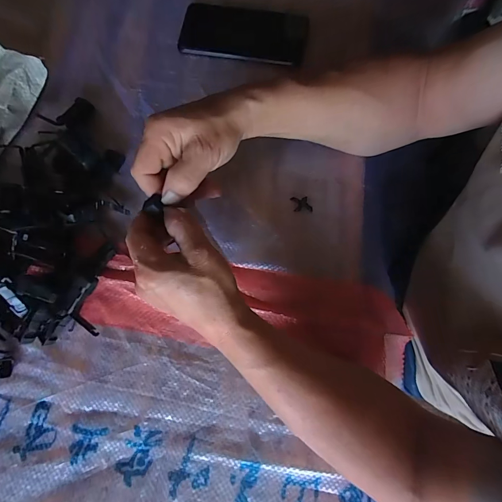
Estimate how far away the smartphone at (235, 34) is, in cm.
42.4
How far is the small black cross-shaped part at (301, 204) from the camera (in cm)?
37.1
